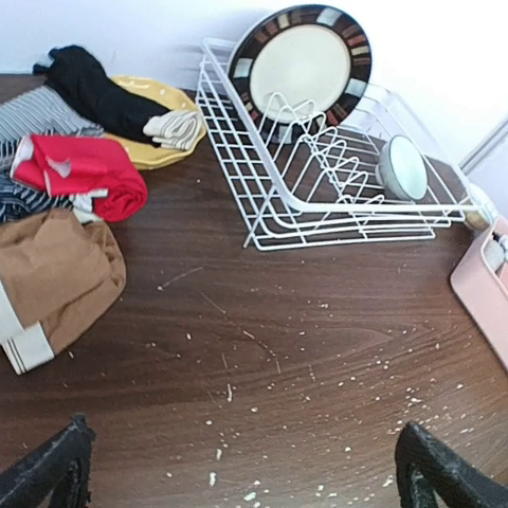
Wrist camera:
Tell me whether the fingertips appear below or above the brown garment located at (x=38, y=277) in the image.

In the image, the fingertips are below the brown garment located at (x=38, y=277).

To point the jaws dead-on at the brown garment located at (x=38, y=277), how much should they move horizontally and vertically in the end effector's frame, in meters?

It's 0.162 m left and 0.028 m down in the gripper's frame.

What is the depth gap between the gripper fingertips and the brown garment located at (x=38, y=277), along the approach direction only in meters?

Approximately 0.156 m.

